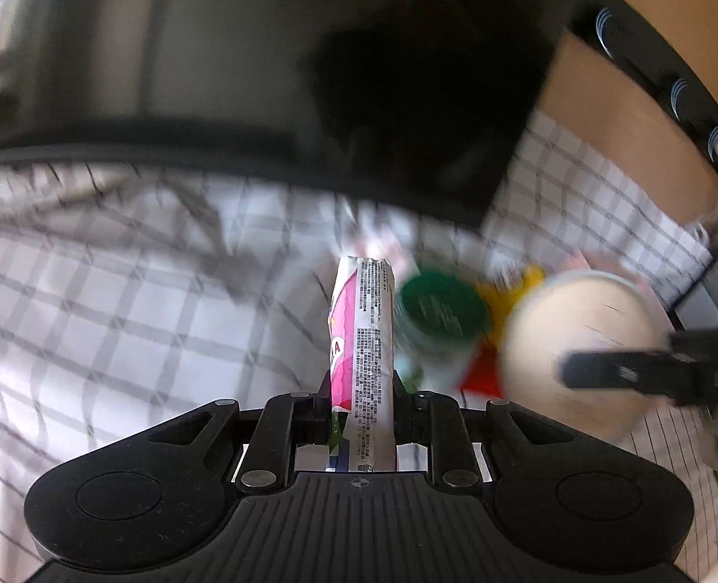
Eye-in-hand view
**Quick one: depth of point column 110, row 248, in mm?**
207 millimeters.

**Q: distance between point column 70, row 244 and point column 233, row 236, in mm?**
149 millimeters.

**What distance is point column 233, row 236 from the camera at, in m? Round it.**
0.29 meters.

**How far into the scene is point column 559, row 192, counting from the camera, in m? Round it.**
0.37 meters.

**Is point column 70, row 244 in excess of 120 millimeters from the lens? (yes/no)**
Yes.

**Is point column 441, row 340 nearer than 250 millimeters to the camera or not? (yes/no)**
Yes.

